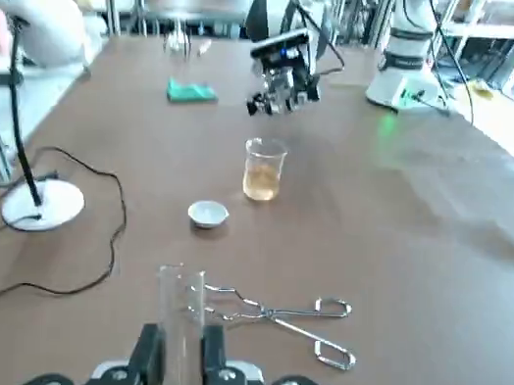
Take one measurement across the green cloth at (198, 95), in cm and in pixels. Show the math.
Actual size ~ 15.4 cm
Edge pixels: (167, 89), (216, 99)
Apparent size = sqrt((216 - 167)**2 + (99 - 89)**2) = 50 px
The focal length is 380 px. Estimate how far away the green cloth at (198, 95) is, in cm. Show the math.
Distance = focal length * actual size / apparent size = 380 * 15.4 / 50 = 117.0 cm
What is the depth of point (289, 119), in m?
1.041
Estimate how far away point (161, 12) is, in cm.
217.4
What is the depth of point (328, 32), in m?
0.835
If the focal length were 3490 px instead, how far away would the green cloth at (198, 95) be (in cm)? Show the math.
Distance = focal length * actual size / apparent size = 3490 * 15.4 / 50 = 1074.9 cm
